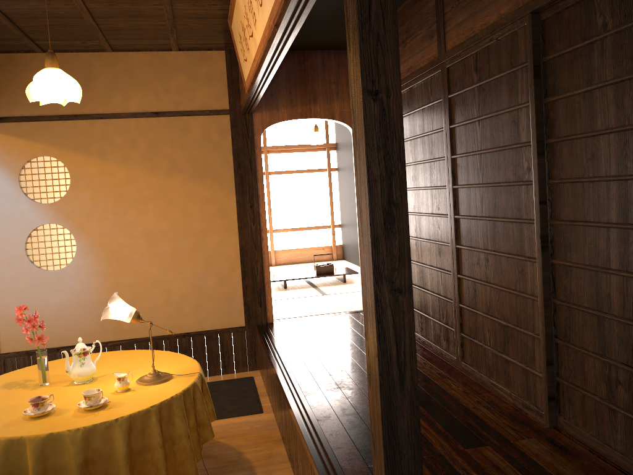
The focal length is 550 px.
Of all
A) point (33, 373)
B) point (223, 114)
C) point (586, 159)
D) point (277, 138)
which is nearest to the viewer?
point (586, 159)

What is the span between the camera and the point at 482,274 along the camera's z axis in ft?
10.7

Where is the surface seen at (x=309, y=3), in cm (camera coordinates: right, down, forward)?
(-3, -90, 225)

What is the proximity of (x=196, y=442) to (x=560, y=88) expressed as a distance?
8.24 feet

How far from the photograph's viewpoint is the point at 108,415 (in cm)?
254

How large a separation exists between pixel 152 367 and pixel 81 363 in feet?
1.29

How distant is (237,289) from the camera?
17.1ft

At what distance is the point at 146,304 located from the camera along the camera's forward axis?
16.5ft

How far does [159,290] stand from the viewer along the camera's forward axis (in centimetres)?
506

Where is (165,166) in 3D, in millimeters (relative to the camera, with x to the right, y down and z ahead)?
(-1380, -504, 5024)

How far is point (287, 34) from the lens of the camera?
2.73m

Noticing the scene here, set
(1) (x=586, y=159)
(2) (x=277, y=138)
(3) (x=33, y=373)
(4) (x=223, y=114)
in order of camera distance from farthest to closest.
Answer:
1. (2) (x=277, y=138)
2. (4) (x=223, y=114)
3. (3) (x=33, y=373)
4. (1) (x=586, y=159)

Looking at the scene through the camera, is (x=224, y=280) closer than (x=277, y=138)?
Yes

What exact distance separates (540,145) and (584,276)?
25.4 inches

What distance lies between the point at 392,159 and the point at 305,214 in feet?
41.1

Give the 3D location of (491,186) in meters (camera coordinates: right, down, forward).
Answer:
(0.98, -0.20, 3.05)

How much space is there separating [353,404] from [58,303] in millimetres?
3077

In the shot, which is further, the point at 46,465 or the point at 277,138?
the point at 277,138

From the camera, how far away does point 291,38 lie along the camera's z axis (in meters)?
2.74

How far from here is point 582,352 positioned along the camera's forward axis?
8.10 ft

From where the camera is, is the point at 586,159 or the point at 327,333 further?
the point at 327,333

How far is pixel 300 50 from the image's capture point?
17.2 ft

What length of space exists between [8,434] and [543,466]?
7.62ft
